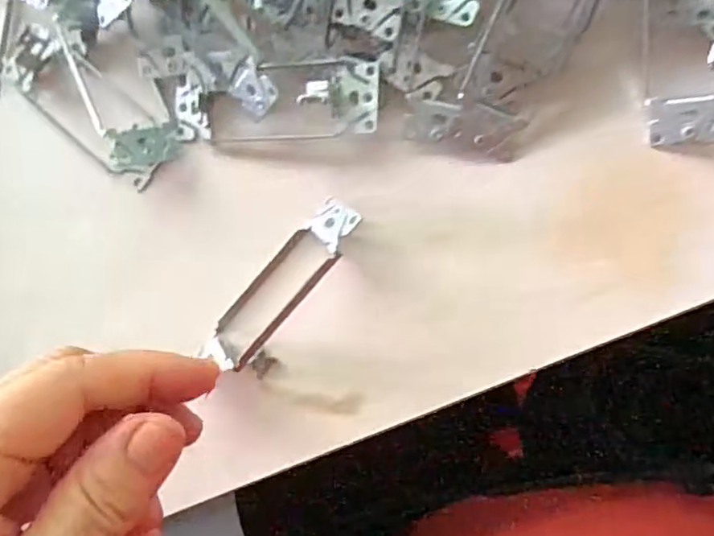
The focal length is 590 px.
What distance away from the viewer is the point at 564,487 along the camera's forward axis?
36.4 cm

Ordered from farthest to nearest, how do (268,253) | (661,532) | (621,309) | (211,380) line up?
(661,532) > (268,253) > (621,309) > (211,380)

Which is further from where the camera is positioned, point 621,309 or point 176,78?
point 176,78

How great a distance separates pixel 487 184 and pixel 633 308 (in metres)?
0.084

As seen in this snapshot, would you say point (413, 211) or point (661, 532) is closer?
point (413, 211)

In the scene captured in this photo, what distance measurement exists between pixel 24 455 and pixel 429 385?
0.166 m

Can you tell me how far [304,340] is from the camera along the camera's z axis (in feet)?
0.928

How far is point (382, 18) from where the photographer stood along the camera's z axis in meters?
0.267

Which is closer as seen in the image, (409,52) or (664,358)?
(409,52)

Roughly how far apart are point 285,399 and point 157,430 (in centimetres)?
10.8

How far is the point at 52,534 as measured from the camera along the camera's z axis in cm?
16.1

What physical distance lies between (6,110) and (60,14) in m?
0.063

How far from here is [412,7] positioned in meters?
0.270

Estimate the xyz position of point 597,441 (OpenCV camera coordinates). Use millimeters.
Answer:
(147, 106, 364)

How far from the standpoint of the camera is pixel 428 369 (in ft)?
0.899

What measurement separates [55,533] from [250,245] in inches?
6.24

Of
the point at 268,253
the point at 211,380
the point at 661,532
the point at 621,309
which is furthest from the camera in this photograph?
the point at 661,532

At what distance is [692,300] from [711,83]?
0.093 m

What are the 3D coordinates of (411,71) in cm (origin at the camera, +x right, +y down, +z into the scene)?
(2.5, -9.2, 27.7)

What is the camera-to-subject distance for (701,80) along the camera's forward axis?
10.06 inches

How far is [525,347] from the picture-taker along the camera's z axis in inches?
10.57

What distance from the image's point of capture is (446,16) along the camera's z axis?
0.874ft

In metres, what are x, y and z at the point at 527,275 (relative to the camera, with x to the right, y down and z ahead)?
(0.078, 0.003, 0.272)
